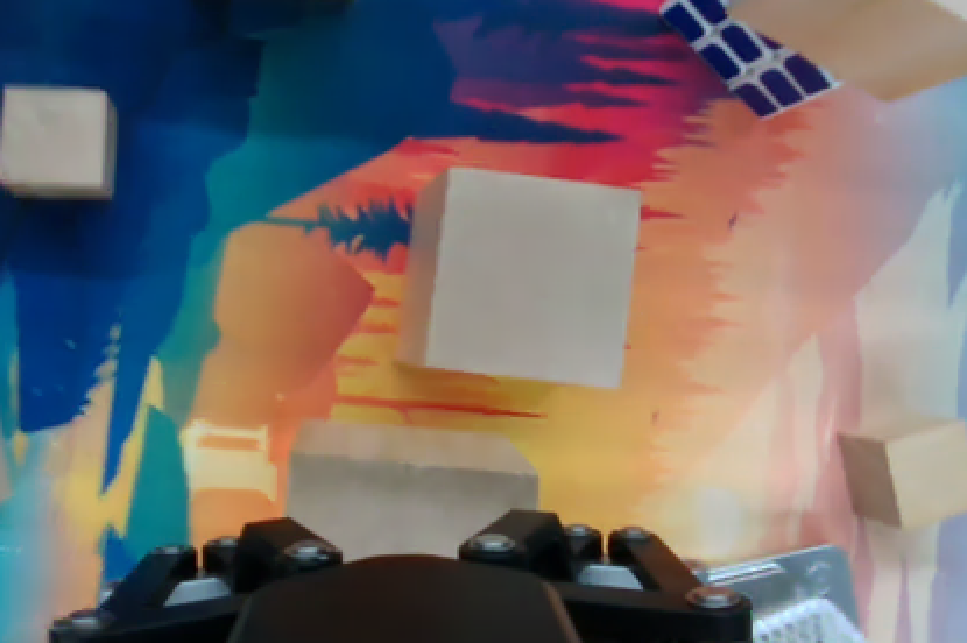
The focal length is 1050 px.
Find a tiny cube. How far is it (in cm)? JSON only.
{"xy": [59, 122], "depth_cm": 31.7}
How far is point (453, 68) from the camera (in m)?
0.368
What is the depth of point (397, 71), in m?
0.365
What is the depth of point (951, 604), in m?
0.382
